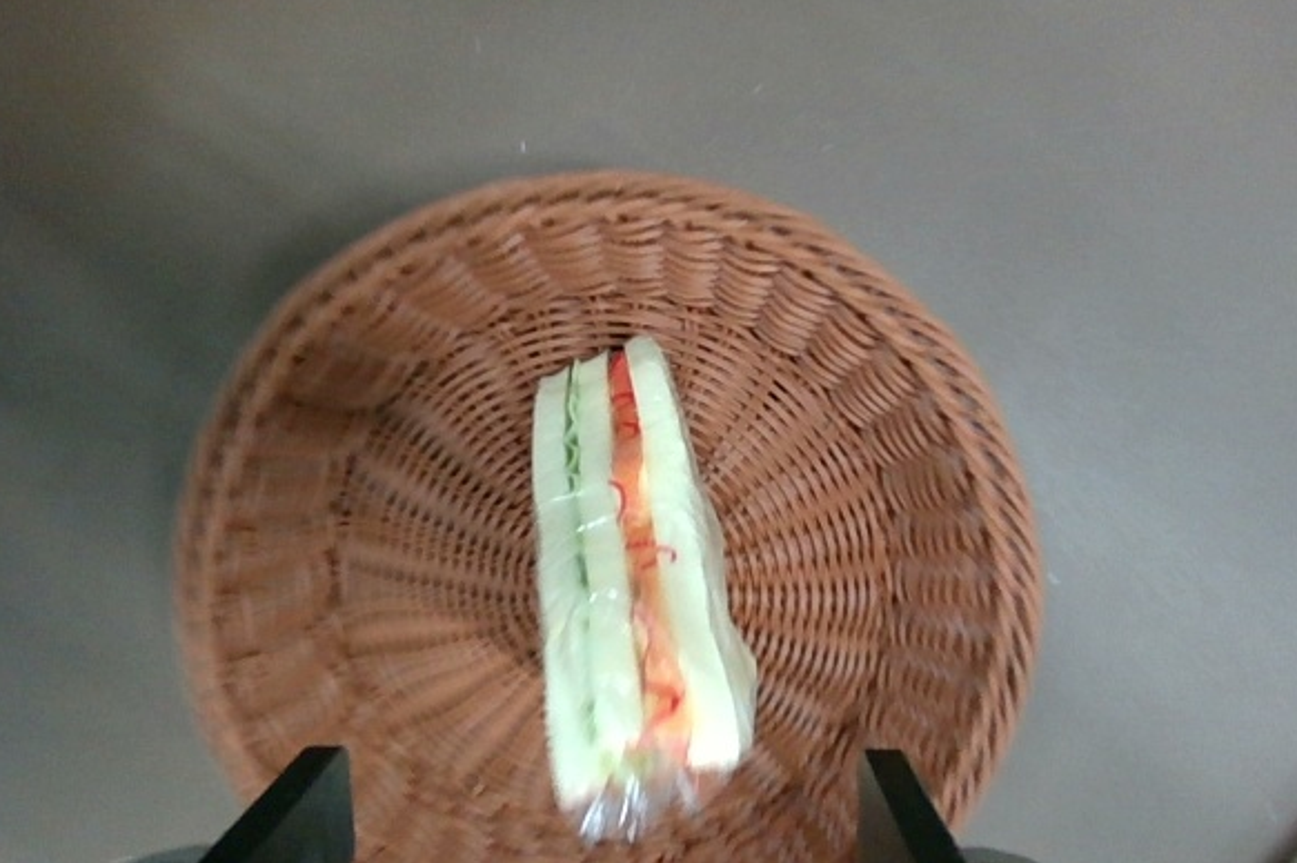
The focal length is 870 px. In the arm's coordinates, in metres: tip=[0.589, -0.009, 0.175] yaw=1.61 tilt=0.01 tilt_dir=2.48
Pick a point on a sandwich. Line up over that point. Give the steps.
Sandwich: pixel (626, 586)
Where the gripper would land: (626, 639)
Gap right in the picture ≈ -0.001 m
Gap up in the picture ≈ 0.011 m
Picture right, in the arm's axes = (cos(yaw), sin(yaw)) = (cos(1.61), sin(1.61)) = (-0.039, 0.999)
Picture up, in the arm's axes = (-sin(yaw), cos(yaw)) = (-0.999, -0.039)
Move = gap right · picture right + gap up · picture up = -0.001 · (-0.039, 0.999) + 0.011 · (-0.999, -0.039) = (-0.011, -0.001) m
Goal = tip + move = (0.589, -0.009) + (-0.011, -0.001) = (0.578, -0.010) m
Length of the move = √((-0.011)² + (-0.001)²) = 0.011 m
Lined up already (within 0.02 m)? 0.011 < 0.02, so yes
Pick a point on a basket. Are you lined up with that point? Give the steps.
Basket: pixel (270, 519)
Where the gripper would land: (626, 639)
Gap right in the picture ≈ -0.128 m
Gap up in the picture ≈ 0.020 m
Picture right, in the arm's axes = (cos(yaw), sin(yaw)) = (cos(1.61), sin(1.61)) = (-0.039, 0.999)
Picture up, in the arm's axes = (-sin(yaw), cos(yaw)) = (-0.999, -0.039)
Move = gap right · picture right + gap up · picture up = -0.128 · (-0.039, 0.999) + 0.020 · (-0.999, -0.039) = (-0.015, -0.129) m
Goal = tip + move = (0.589, -0.009) + (-0.015, -0.129) = (0.574, -0.138) m
Length of the move = √((-0.015)² + (-0.129)²) = 0.130 m
Lined up (within 0.02 m)? 0.130 ≥ 0.02, so no
